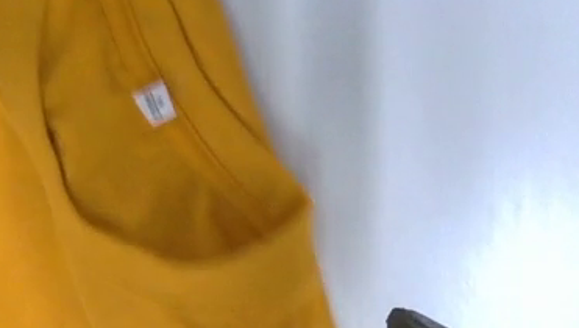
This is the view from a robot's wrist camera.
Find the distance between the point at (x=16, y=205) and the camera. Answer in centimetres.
29.6 cm
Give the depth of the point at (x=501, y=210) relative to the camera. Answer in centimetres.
27.3 cm
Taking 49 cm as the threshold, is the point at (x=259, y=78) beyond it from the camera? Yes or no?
no
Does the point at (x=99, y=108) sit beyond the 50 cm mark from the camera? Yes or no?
no
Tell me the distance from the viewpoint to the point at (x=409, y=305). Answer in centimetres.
27.9 cm
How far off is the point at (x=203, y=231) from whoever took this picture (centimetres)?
28.0 cm
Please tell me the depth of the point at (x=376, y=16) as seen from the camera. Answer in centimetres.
27.6 cm
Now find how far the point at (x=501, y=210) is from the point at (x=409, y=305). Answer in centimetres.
5.1 cm
